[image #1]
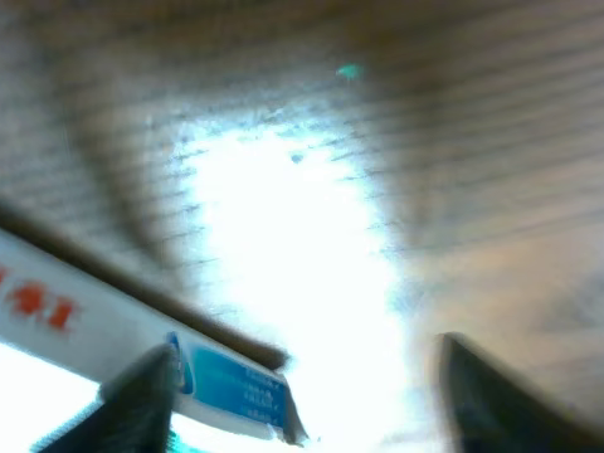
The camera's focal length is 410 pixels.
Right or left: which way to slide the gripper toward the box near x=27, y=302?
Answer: left
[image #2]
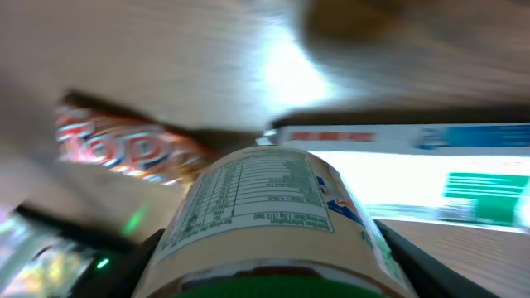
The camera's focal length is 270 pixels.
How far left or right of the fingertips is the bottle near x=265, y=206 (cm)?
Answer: right 0.1 centimeters
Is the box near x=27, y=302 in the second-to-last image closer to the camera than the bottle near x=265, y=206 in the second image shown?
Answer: no
